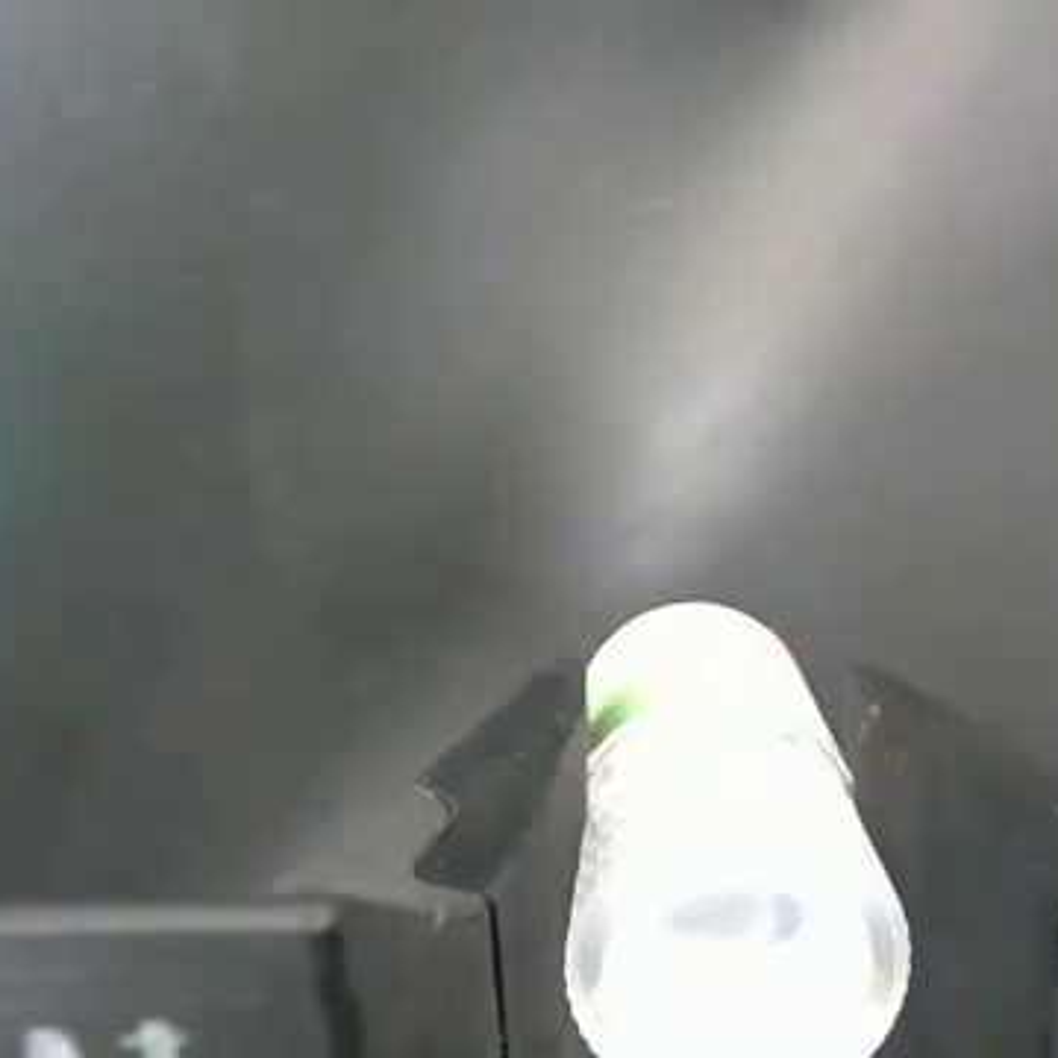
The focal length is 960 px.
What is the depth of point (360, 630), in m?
0.244
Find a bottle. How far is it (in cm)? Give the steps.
Position in the image: (739, 950)
Edge pixels: (586, 830), (862, 830)
Size in pixels = 862 - 586 = 276 px
Real size ~ 2.5 cm
Distance from the camera = focal length * real size / size in pixels = 960 * 2.5 / 276 = 8.7 cm
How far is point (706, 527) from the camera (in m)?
0.258
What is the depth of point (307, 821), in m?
0.244
